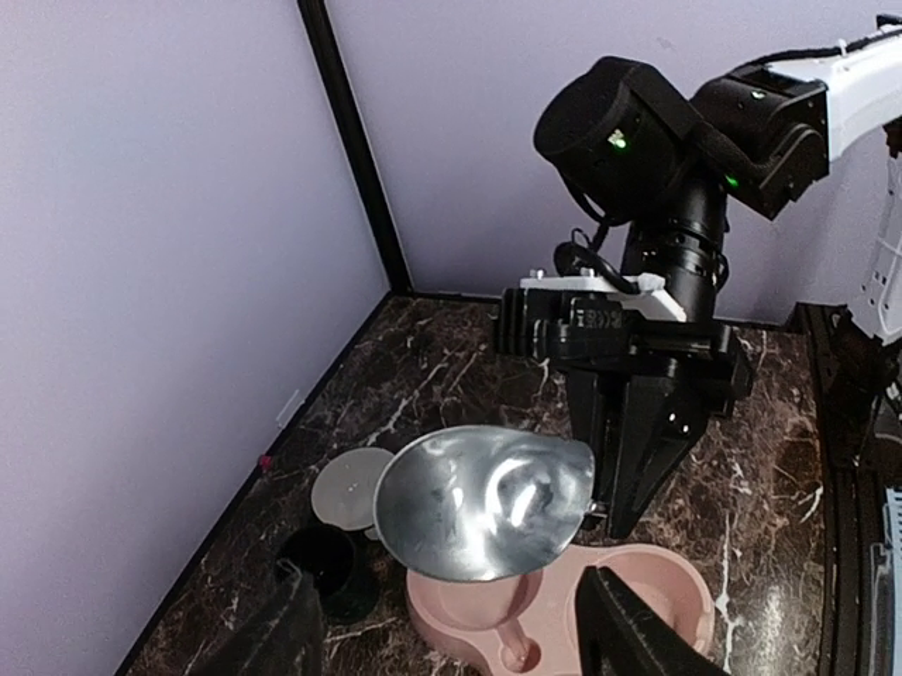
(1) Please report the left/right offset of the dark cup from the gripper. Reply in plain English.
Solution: It's 128 millimeters to the left.
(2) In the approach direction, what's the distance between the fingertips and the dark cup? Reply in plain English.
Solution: Looks like 270 millimeters.
